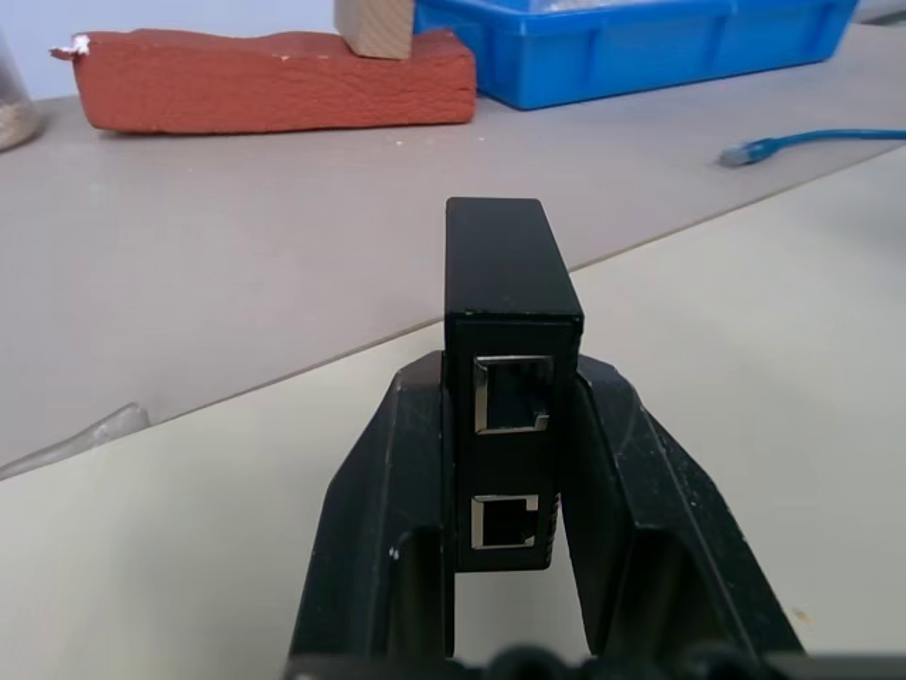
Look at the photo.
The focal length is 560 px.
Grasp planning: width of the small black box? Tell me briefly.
About 0.7 inches across.
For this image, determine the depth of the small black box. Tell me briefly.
It's 3.0 inches away.
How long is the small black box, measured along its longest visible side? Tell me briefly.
I make the small black box about 2.7 inches.
